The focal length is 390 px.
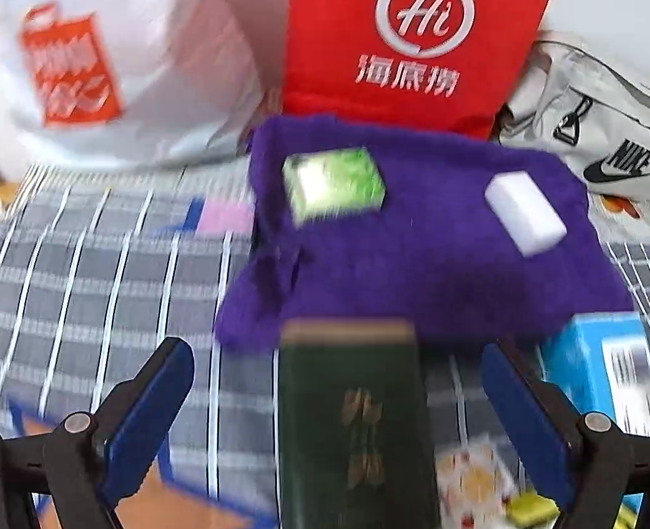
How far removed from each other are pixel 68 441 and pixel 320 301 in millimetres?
219

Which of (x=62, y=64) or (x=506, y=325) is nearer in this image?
(x=62, y=64)

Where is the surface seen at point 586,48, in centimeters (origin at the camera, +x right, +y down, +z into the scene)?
(27.7, -22.3, 28.7)

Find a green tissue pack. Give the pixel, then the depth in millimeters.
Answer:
(336,184), 304 millimeters

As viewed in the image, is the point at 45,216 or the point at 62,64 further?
the point at 45,216

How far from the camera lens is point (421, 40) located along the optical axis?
0.930ft

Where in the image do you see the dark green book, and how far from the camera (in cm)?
(354,428), 18.0 cm

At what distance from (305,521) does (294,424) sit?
1.98 inches

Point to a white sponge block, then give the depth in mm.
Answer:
(525, 212), 325 mm

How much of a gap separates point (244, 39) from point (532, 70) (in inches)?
12.25

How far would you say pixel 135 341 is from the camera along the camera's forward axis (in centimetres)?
24.5

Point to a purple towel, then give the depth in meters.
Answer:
(439, 265), 0.310 meters

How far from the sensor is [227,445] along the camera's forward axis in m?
0.21

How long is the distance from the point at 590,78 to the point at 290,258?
0.37m

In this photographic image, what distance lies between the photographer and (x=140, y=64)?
0.21 metres

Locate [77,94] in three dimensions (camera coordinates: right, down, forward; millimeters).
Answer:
(-182, -119, 216)

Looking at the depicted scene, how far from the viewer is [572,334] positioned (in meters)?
0.24

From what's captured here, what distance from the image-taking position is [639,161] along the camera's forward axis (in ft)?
1.18

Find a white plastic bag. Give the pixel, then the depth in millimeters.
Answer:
(107, 21), 175 millimeters

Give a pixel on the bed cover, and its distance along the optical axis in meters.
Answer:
(94, 272), 0.264 meters

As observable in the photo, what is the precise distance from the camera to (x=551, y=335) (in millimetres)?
265

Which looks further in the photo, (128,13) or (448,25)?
(448,25)

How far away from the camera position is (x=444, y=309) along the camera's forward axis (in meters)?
0.29
